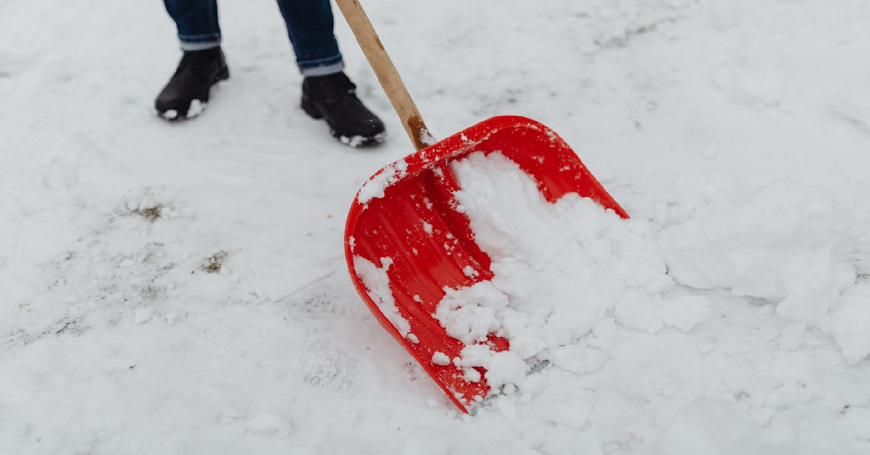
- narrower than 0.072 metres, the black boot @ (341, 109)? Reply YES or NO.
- NO.
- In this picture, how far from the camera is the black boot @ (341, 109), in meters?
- 1.66 metres.
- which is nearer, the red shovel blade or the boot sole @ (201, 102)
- The red shovel blade.
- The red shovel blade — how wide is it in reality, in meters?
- 0.40 metres.
